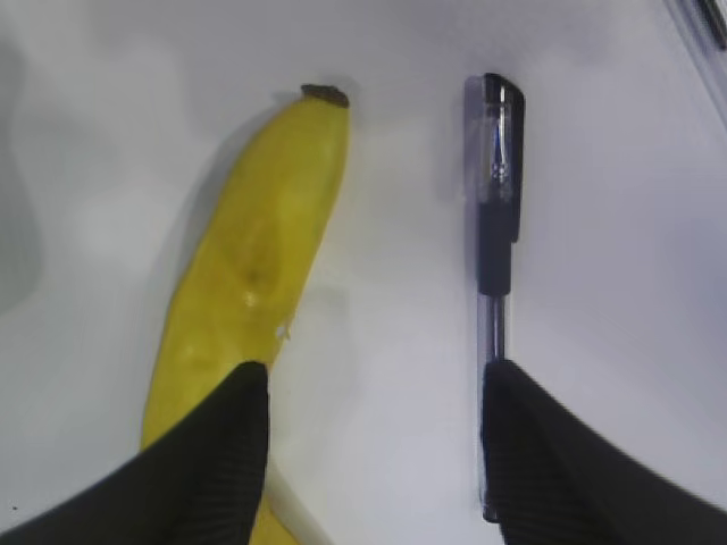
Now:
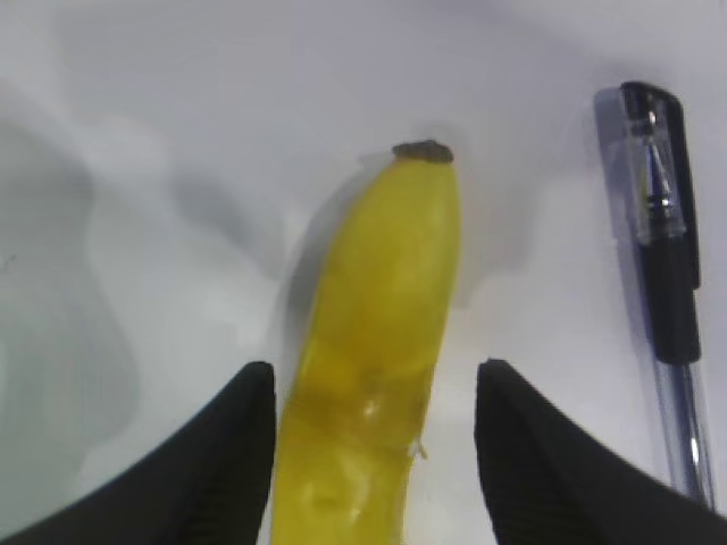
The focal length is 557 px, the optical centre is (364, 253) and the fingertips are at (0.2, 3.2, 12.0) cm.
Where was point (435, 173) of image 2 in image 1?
[332, 113]
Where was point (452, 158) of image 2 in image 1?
[348, 104]
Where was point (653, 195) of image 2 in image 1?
[494, 165]
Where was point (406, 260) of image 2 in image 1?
[297, 177]
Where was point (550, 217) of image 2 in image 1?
[418, 170]
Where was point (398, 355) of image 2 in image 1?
[280, 252]
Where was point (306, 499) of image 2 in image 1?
[185, 358]
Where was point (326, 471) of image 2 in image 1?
[205, 340]
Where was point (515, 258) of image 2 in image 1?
[386, 198]
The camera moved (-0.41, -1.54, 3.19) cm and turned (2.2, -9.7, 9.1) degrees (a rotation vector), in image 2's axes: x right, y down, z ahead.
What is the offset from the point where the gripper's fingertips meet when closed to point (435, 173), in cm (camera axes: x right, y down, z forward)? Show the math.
In image 1: (332, 113)
Lens distortion: small
With the camera's turn undone = (332, 113) rotated by (-2.2, 9.7, -9.1) degrees = (406, 135)
Shift in y = 135 - 173 = -38 px
Pixels from centre = 135 - 253 = -118 px
Depth = (focal length * move down - pixels from centre * move ahead) / shift = (557 * (-1.54) - (-118) * 3.19) / (-38) = (-857.78 - (-376.42)) / (-38) = -481.36 / (-38) = 12.7 cm
Right of the camera = (x - centre x) * depth / focal length = (435 - 364) * 12.7 / 557 = 1.6 cm
Down from the camera = (y - centre y) * depth / focal length = (173 - 253) * 12.7 / 557 = -1.8 cm
Offset = (right, down, depth) - fingertips = (1.6, -1.8, 12.7) - (0.2, 3.2, 12.0) = (1.4, -5.0, 0.7) cm
Between the fingers? no
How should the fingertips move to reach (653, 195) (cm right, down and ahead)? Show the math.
In image 1: (494, 165)
Lens distortion: small
With the camera's turn undone = (494, 165) rotated by (-2.2, 9.7, -9.1) degrees = (582, 155)
Shift in x = 582 - 653 = -71 px
Pixels from centre = 582 - 364 = 218 px
Depth = (focal length * move right - pixels from centre * move ahead) / shift = (557 * (-0.41) - 218 * 3.19) / (-71) = (-228.37 - 695.42) / (-71) = -923.79 / (-71) = 13.0 cm
Right of the camera = (x - centre x) * depth / focal length = (653 - 364) * 13.0 / 557 = 6.7 cm
Down from the camera = (y - centre y) * depth / focal length = (195 - 253) * 13.0 / 557 = -1.4 cm
Offset = (right, down, depth) - fingertips = (6.7, -1.4, 13.0) - (0.2, 3.2, 12.0) = (6.5, -4.6, 1.0) cm
Between the fingers? no
